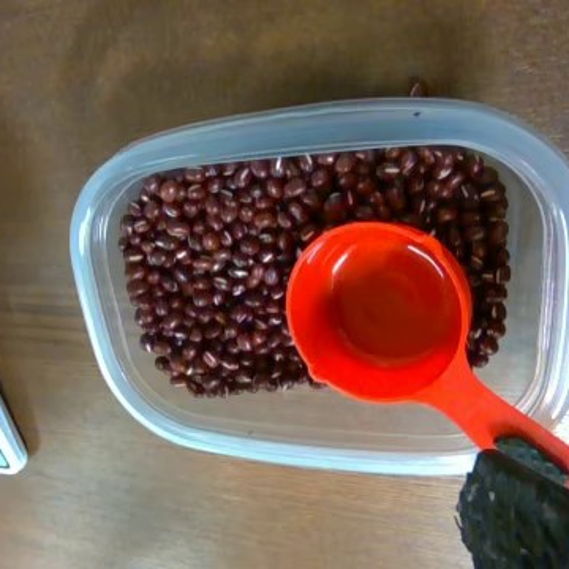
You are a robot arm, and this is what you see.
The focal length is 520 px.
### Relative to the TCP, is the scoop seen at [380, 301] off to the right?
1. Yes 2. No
1

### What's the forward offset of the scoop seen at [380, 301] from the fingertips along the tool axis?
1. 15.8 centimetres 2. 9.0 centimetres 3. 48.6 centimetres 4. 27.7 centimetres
2

